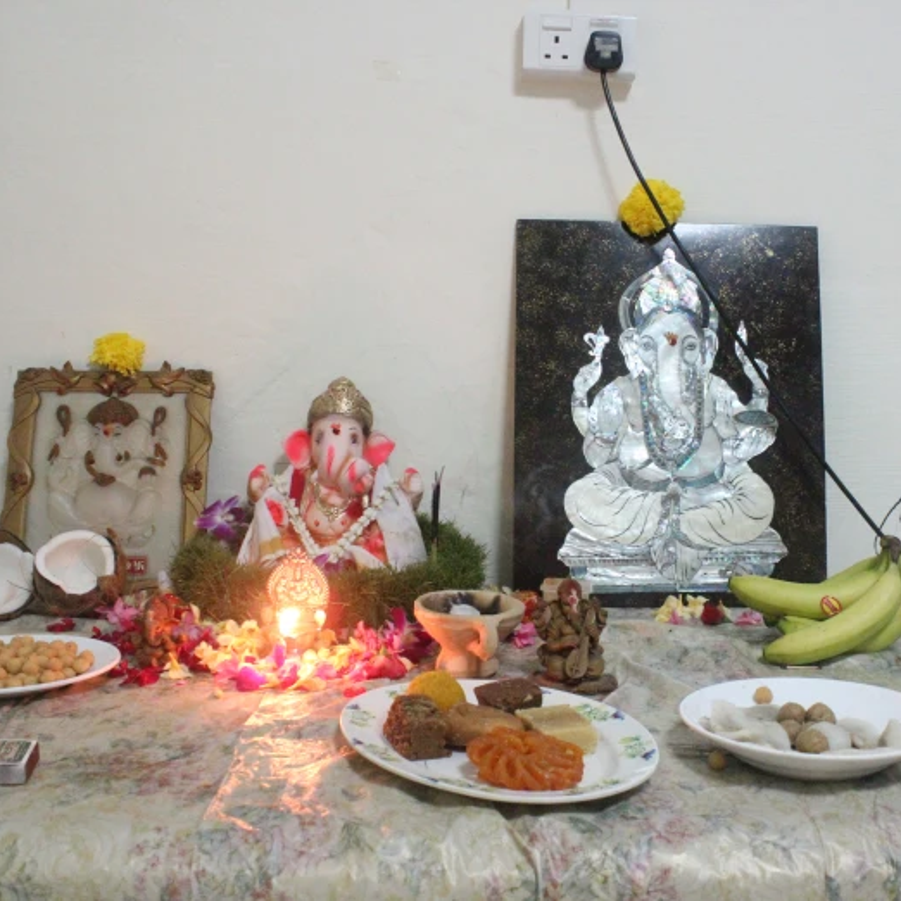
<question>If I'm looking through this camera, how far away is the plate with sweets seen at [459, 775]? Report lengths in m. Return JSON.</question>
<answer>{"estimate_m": 1.246}</answer>
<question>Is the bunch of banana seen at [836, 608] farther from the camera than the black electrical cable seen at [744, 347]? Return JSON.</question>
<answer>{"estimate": false}</answer>
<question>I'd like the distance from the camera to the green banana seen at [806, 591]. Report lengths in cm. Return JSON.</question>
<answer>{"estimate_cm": 161.1}</answer>
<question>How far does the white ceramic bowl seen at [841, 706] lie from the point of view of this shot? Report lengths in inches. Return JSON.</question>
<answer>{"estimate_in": 54.5}</answer>
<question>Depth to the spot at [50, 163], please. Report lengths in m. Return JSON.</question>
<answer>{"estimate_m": 1.821}</answer>
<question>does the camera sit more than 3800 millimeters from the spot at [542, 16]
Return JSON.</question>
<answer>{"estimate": false}</answer>
